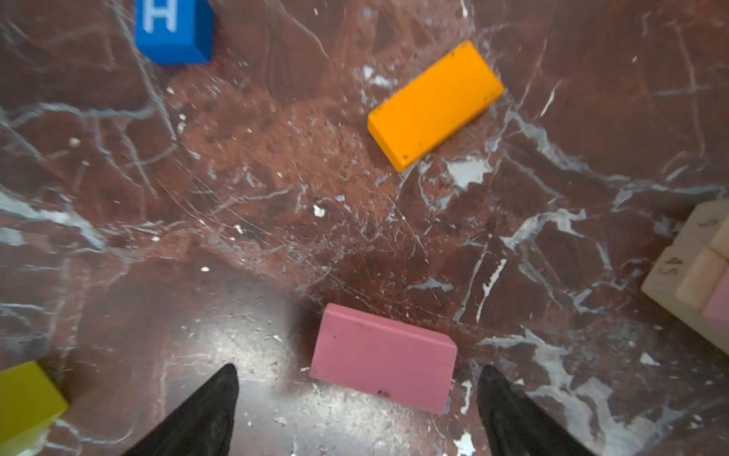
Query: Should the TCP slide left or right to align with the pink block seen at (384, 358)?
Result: Right
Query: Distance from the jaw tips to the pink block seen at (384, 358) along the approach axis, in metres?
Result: 0.015 metres
